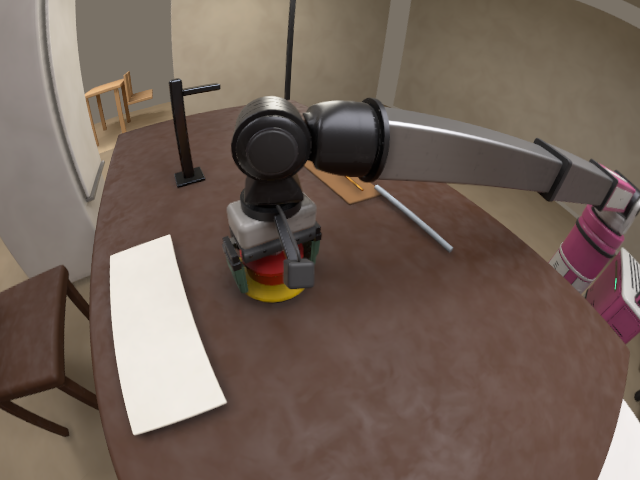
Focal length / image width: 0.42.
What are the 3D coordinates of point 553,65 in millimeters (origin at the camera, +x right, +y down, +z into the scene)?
(2955, -2209, 1913)

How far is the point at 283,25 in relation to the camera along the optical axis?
2592mm

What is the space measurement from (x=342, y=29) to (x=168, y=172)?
3.788 m

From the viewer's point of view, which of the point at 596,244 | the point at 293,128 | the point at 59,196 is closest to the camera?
the point at 293,128

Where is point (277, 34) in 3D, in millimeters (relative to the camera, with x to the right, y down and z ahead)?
(-537, -2595, 2645)

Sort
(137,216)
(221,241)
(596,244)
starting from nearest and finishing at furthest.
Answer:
(221,241)
(137,216)
(596,244)

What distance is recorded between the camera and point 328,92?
361.5 centimetres

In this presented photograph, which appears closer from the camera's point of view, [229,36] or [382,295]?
[382,295]

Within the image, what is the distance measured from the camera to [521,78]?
7.857 ft

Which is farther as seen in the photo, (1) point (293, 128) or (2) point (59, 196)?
(2) point (59, 196)

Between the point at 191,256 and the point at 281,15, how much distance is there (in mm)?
3527

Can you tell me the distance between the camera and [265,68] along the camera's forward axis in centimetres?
289.4

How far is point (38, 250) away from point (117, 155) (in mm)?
904

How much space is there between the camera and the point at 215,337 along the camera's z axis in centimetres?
30.2

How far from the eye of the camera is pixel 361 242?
45.6cm

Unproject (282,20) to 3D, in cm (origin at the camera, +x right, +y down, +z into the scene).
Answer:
(-47.1, -275.9, 253.7)

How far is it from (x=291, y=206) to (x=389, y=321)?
0.203 m

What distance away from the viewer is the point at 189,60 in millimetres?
2321

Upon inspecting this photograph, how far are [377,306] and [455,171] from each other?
0.207 meters

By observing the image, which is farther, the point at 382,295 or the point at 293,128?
the point at 382,295

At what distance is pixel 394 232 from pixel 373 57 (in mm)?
4305

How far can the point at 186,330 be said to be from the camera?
0.287 m

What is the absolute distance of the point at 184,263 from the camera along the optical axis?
385mm
